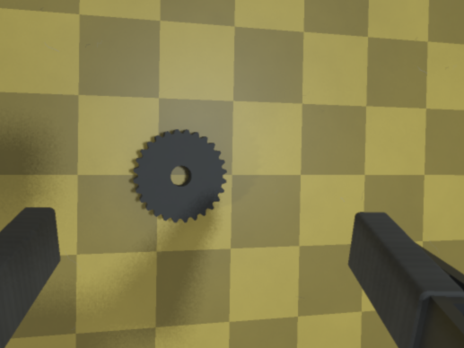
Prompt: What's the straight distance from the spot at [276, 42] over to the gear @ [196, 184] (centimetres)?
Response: ~10.7 cm

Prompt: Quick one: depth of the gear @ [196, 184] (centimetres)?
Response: 22.9 cm or so.

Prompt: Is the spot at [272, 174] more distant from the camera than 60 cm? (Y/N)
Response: N.

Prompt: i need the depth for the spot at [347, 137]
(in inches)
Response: Somewhere near 10.5 in.

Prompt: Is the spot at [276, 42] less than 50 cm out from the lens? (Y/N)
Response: Y.

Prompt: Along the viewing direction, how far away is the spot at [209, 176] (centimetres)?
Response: Maybe 23.0 cm.

